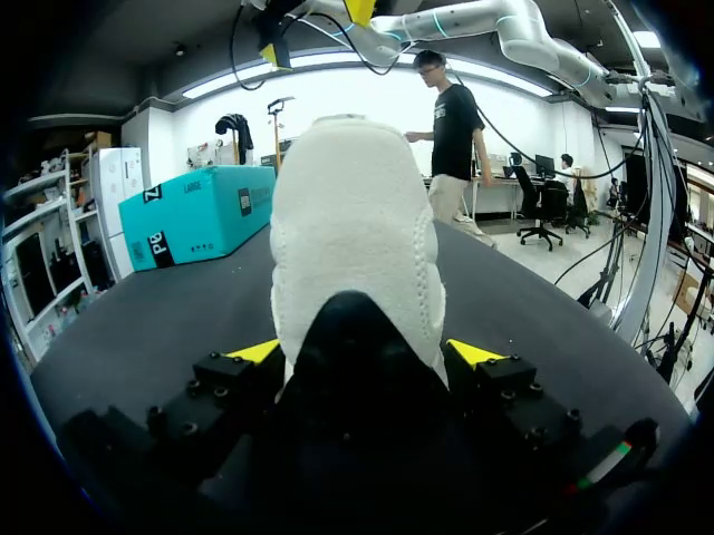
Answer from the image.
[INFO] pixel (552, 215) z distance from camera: 80.3 inches.
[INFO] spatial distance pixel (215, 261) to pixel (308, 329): 14.1 inches.
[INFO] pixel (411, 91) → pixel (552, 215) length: 99.1 inches.
